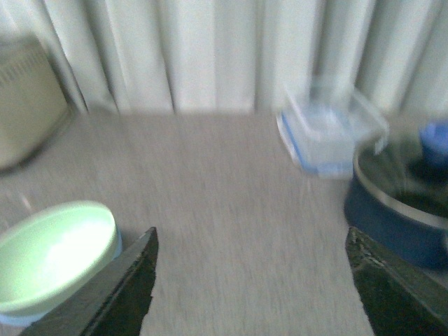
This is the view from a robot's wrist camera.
Work out how far left or right the green bowl at (56, 251) is from the claw. (Unit: cm) Tell me briefly. 21.1 cm left, approximately.
Estimate how much forward motion is left before the fingertips draw even with the green bowl at (56, 251). (Unit: cm) Answer in a sentence. That'd be 16.3 cm.
